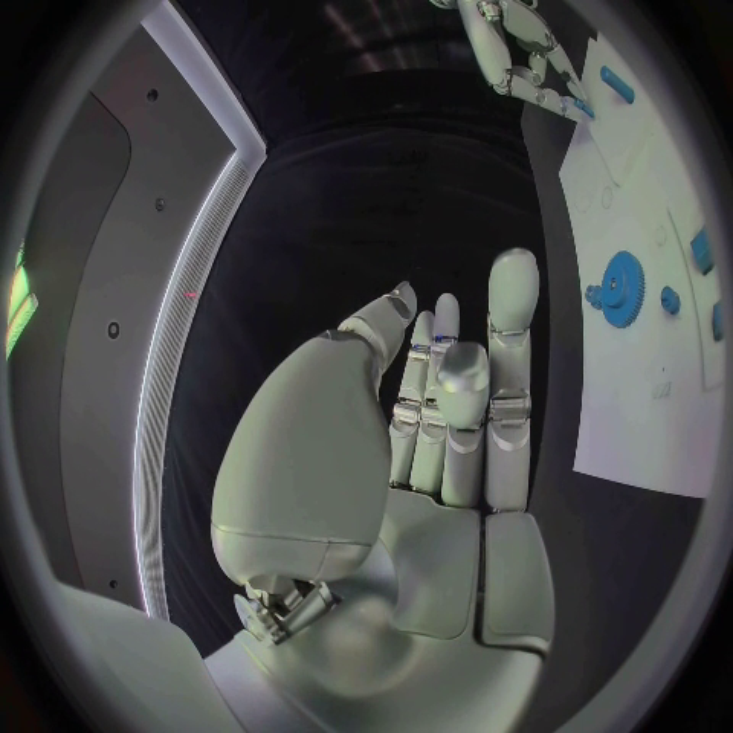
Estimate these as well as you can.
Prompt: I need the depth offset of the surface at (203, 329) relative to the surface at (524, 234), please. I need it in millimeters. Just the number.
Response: 406

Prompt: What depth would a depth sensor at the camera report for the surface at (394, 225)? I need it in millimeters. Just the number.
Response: 723

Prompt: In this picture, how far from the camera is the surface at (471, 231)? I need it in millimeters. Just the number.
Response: 631

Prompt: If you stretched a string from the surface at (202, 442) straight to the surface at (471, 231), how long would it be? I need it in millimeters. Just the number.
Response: 1399

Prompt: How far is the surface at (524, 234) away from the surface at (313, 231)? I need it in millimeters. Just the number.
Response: 865

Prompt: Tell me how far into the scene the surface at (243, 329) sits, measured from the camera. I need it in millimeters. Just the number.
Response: 861

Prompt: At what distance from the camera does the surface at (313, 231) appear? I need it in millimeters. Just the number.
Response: 843

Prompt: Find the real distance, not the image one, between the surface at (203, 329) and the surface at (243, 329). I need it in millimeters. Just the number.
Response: 395

